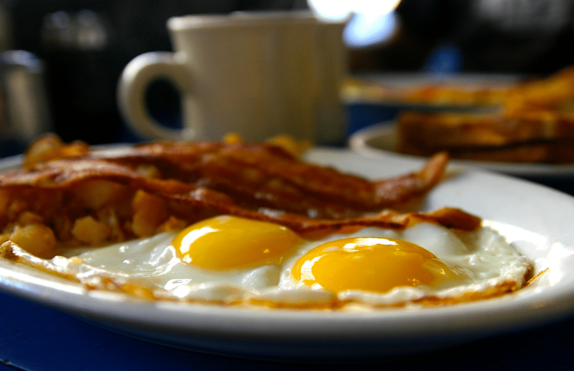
I want the one farther from the camera, the egg white at (282, 284) or the white coffee mug at (245, 78). Answer in a sentence.
Of the egg white at (282, 284) and the white coffee mug at (245, 78), the more distant from the viewpoint is the white coffee mug.
In three-dimensional space, how far apart are the fried egg at (309, 264) and the diced potato at (52, 150), in centimeters? Answer in a sentence.
Going straight from the fried egg at (309, 264) to the diced potato at (52, 150) covers 12.4 cm.
Estimate the actual length of the fried egg at (309, 264). [centimeters] Answer in a sentence.
The estimate for the length of the fried egg at (309, 264) is 14.3 cm.
Compute the real length of the diced potato at (52, 150). [centimeters] Answer in a sentence.
Along its longest axis, the diced potato at (52, 150) measures 2.5 cm.
Roughly how long would you say the white coffee mug at (245, 78) is, in centimeters? Answer in a sentence.
Along its longest axis, the white coffee mug at (245, 78) measures 12.3 cm.
Estimate the distance between the camera and the fried egg at (309, 264). [centimeters] Answer in a sentence.
The camera depth at the fried egg at (309, 264) is 22.3 cm.
